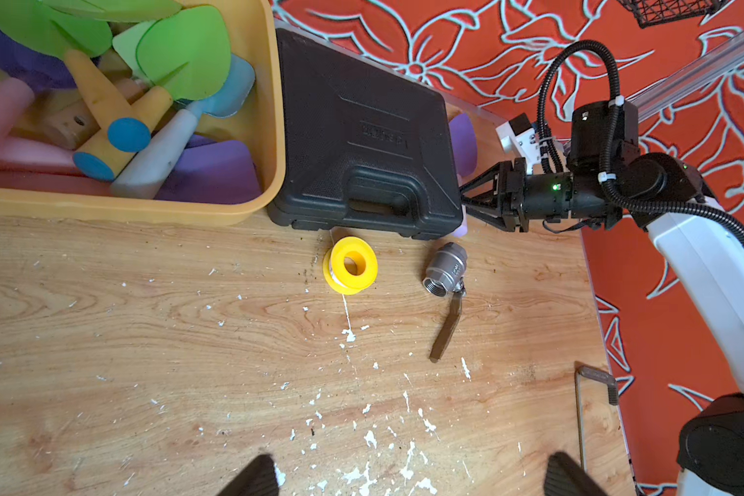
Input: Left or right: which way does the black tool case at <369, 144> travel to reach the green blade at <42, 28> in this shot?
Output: Left
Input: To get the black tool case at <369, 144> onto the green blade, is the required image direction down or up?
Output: Up
